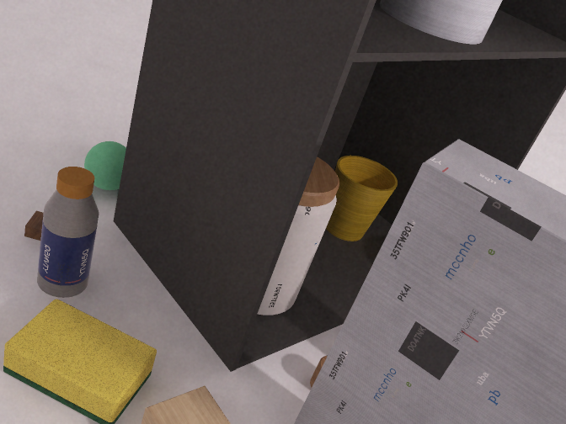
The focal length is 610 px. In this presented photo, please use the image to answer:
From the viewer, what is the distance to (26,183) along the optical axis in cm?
67.2

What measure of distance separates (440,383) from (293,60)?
0.232 metres

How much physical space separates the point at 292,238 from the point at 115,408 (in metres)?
0.205

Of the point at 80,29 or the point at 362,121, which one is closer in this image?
the point at 362,121

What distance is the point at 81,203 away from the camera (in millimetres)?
507

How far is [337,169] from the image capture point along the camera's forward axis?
727 mm

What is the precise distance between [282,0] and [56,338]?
0.307 m

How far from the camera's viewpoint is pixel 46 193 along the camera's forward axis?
2.191ft

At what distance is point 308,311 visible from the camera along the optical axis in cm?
62.9

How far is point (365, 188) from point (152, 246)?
0.254 meters

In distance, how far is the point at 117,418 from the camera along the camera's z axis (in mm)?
465

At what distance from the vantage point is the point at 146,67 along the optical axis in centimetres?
56.0

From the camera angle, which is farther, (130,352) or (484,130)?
(484,130)

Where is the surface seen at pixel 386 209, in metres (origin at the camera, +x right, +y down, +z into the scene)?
(0.139, -0.003, 0.826)

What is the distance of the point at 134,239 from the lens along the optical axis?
0.634 metres

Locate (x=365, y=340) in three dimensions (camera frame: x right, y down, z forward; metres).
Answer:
(0.055, 0.085, 0.405)
